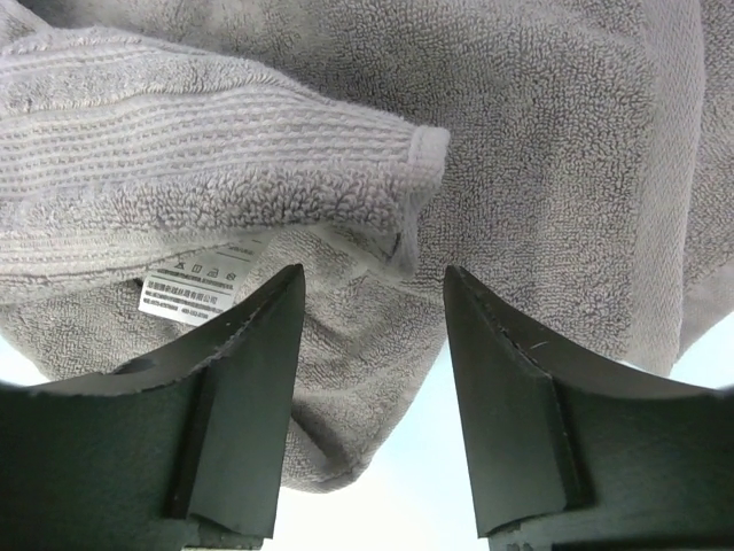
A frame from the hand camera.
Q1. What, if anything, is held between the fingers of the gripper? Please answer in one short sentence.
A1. Nothing is held between the fingers of the gripper.

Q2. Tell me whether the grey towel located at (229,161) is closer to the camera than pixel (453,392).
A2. Yes.

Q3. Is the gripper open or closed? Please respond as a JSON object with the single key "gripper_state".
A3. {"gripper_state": "open"}

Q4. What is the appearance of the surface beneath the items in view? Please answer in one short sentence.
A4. The surface is plain, smooth and white.

